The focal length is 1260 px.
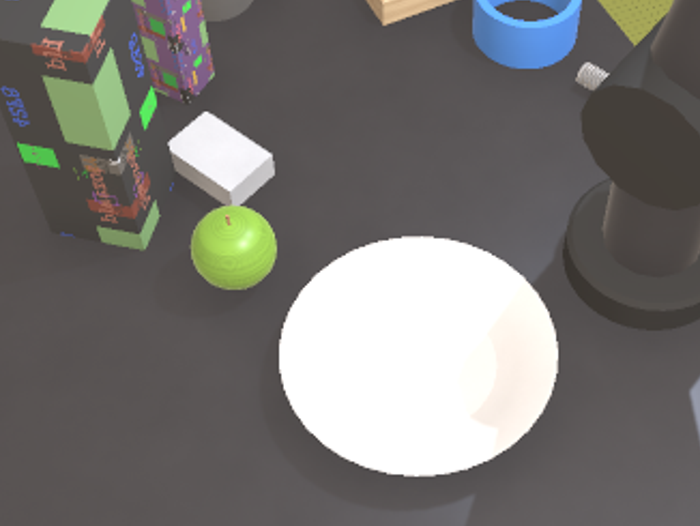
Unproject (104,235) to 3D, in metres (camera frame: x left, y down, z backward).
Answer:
(0.187, -0.021, -0.982)

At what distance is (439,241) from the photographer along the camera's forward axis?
3.117 ft

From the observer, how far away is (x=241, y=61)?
109.8cm

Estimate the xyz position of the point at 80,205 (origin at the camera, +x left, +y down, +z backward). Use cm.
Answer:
(19.9, -4.2, -95.6)

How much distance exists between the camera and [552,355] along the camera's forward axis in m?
0.889

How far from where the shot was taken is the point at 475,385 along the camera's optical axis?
35.42 inches

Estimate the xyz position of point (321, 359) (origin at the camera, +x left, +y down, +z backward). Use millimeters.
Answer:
(21, 70, -912)

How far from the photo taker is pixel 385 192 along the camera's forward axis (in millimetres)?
1010

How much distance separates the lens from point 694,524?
833 mm

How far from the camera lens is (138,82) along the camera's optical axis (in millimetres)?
912

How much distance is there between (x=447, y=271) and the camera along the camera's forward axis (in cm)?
94.6

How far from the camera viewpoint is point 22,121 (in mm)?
889
